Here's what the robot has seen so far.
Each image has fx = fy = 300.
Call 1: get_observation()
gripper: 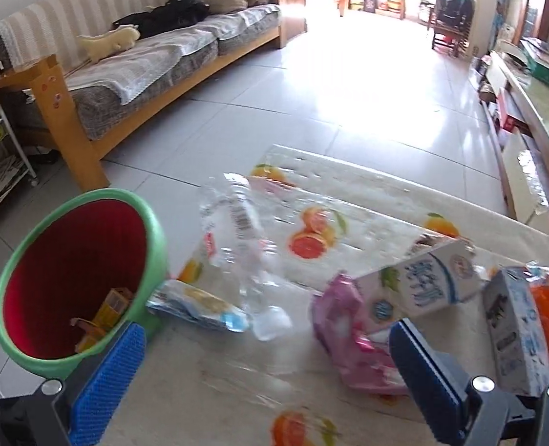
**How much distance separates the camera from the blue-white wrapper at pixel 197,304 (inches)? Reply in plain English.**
Close to 10.1 inches.

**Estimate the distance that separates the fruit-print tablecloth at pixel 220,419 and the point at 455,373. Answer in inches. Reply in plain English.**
Straight line: 8.3 inches.

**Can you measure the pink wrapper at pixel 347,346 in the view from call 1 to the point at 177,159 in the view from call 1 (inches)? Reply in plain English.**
~44.1 inches

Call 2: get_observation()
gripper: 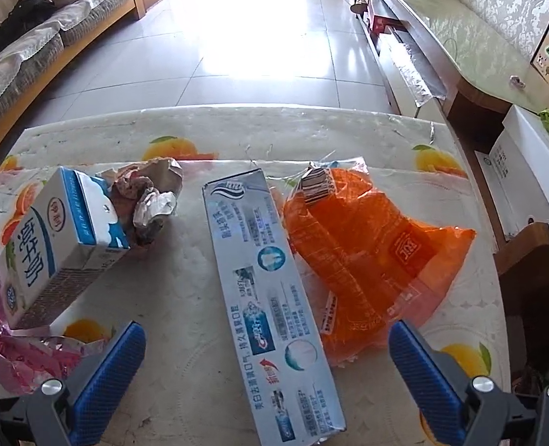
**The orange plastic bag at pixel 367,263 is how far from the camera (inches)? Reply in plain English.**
It's roughly 6.0 inches from the lens.

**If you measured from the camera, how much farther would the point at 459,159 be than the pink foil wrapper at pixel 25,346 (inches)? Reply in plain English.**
4.6 inches more distance.

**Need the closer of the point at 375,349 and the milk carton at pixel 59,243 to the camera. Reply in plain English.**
That's the milk carton at pixel 59,243.

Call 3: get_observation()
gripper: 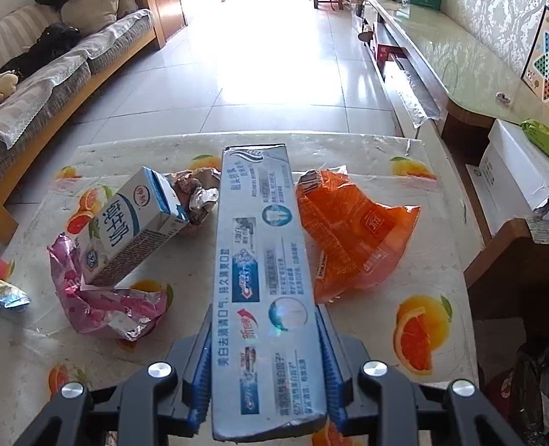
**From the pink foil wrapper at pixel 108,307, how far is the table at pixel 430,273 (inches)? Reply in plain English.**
11.3 inches or so.

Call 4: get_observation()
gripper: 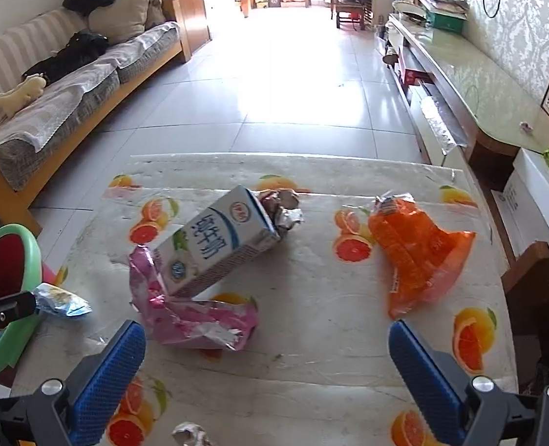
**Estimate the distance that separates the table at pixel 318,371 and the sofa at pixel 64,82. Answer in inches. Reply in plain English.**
It's about 64.9 inches.

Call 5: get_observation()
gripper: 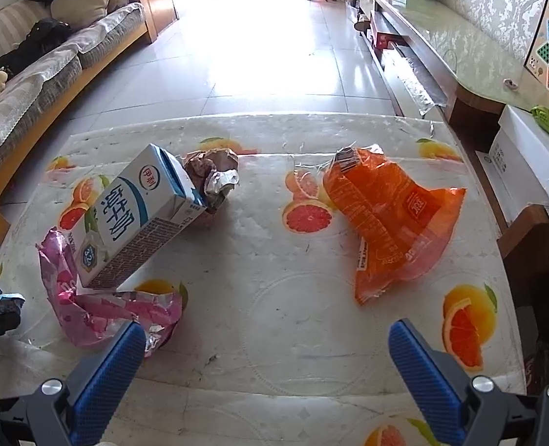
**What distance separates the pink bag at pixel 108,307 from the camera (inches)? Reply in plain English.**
Approximately 7.4 inches.

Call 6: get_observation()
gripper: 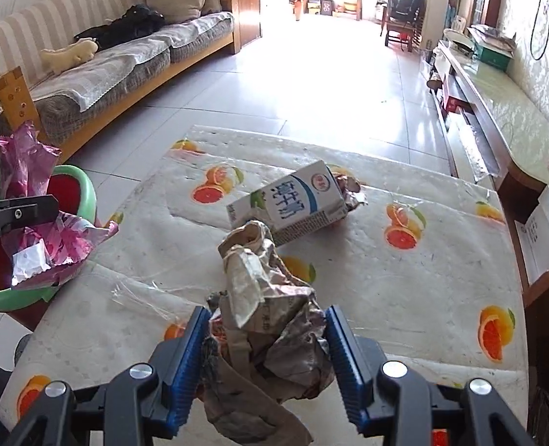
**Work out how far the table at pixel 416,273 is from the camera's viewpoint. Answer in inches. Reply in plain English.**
About 11.9 inches from the camera.

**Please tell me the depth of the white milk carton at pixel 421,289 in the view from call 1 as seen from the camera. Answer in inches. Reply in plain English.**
Maybe 8.7 inches.

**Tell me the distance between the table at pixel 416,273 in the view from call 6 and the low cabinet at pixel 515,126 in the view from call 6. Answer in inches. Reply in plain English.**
It comes to 32.7 inches.

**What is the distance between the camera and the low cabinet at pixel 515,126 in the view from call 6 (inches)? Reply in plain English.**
27.7 inches from the camera.

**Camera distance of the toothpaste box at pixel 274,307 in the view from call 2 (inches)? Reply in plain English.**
I'd say 5.1 inches.

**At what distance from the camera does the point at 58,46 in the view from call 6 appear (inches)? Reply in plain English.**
About 44.8 inches.

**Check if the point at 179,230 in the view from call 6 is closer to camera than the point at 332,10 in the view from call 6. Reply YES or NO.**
YES

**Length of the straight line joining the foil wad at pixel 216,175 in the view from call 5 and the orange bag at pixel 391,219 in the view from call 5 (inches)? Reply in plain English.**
Straight line: 5.3 inches.

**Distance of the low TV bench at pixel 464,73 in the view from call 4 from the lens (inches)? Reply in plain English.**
That's 31.3 inches.

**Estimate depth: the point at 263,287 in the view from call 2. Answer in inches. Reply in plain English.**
Around 5.3 inches.

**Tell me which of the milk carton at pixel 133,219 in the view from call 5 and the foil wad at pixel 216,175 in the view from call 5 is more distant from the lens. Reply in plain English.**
The farther one is the foil wad.

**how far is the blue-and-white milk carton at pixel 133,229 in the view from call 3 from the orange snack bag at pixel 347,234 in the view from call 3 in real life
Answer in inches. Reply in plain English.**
~6.7 inches

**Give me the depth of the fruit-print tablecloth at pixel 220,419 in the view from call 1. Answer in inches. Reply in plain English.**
8.3 inches or so.

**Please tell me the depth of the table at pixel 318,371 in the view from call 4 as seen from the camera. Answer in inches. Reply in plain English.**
Maybe 9.1 inches.

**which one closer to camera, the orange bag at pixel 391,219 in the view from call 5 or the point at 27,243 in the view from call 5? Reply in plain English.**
The orange bag at pixel 391,219 in the view from call 5, I think.

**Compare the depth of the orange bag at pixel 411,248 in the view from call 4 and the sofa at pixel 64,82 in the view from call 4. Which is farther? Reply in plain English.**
That would be the sofa.

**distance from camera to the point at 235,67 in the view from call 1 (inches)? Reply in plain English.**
Roughly 72.2 inches.

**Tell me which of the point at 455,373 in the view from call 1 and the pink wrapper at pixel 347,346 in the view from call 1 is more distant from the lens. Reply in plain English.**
The pink wrapper at pixel 347,346 in the view from call 1 sits farther back.

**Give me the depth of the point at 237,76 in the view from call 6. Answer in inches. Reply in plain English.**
Roughly 71.5 inches.

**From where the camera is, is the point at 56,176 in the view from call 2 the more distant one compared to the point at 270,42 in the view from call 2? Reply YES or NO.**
NO

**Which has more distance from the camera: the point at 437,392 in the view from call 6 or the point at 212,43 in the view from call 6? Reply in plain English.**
Looks like the point at 212,43 in the view from call 6.

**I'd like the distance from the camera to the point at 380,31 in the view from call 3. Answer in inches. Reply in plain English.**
It's roughly 44.3 inches from the lens.

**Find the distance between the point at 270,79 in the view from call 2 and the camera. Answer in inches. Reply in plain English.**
That's 43.3 inches.

